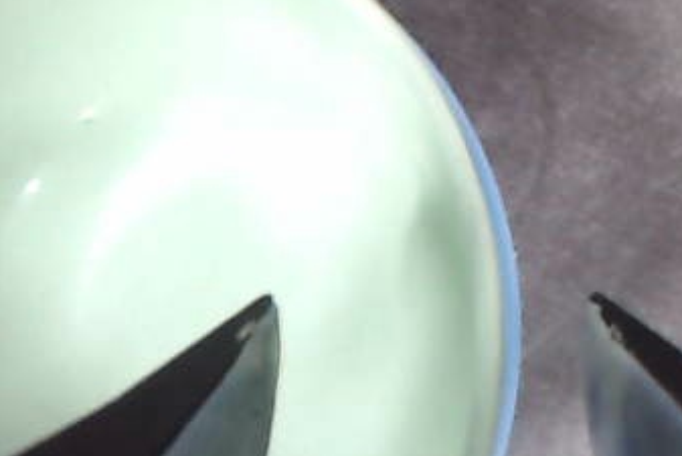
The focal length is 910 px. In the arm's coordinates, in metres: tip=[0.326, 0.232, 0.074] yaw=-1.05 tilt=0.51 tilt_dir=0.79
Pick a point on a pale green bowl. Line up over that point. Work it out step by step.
Pale green bowl: at (126, 116)
Going straight down, the gripper lands at: (447, 311)
Error right in the picture ≈ -0.072 m
Error up in the picture ≈ 0.038 m
Picture right, in the arm's axes = (cos(yaw), sin(yaw)) = (cos(-1.05), sin(-1.05)) = (0.498, -0.867)
Picture up, in the arm's axes = (-sin(yaw), cos(yaw)) = (0.867, 0.498)
Move = error right × picture right + error up × picture up = -0.072 × (0.498, -0.867) + 0.038 × (0.867, 0.498) = (-0.003, 0.081) m
New position = tip + move = (0.326, 0.232) + (-0.003, 0.081) = (0.323, 0.313) m
Length of the move = √((-0.003)² + 0.081²) = 0.081 m
Lined up to begin with (within 0.02 m)? 0.081 ≥ 0.02, so no
